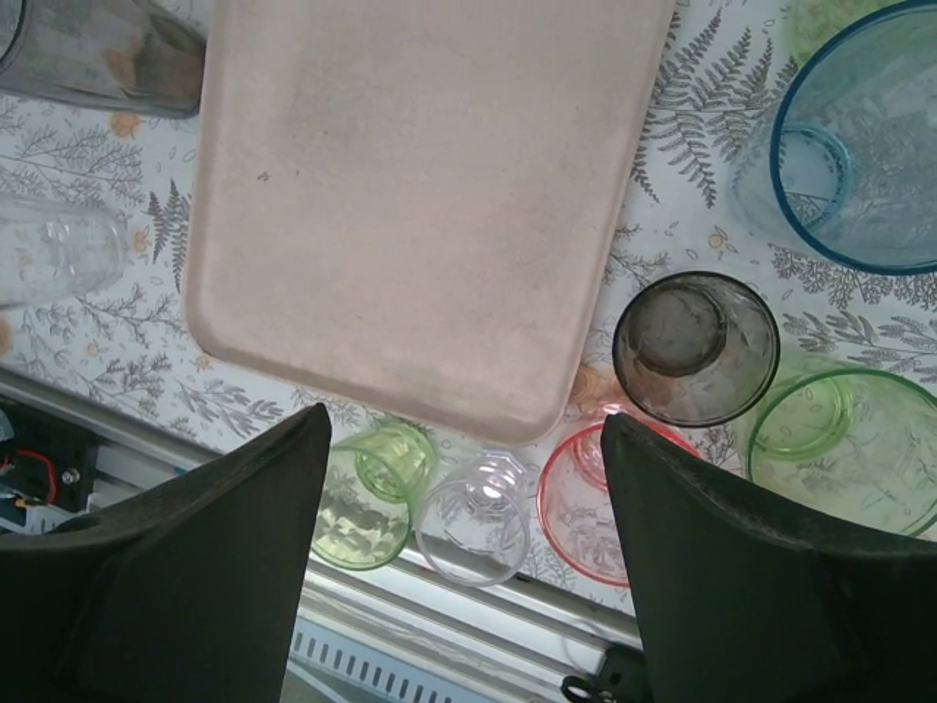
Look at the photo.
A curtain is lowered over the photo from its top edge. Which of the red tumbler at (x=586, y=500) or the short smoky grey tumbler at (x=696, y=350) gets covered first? the short smoky grey tumbler
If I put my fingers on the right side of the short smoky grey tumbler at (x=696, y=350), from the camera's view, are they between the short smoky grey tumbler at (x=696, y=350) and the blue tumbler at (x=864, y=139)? yes
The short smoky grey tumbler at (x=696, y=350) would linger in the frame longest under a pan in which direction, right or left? right
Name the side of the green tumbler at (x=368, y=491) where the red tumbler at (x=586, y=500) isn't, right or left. left
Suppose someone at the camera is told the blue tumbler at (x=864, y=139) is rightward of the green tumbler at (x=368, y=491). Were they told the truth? yes
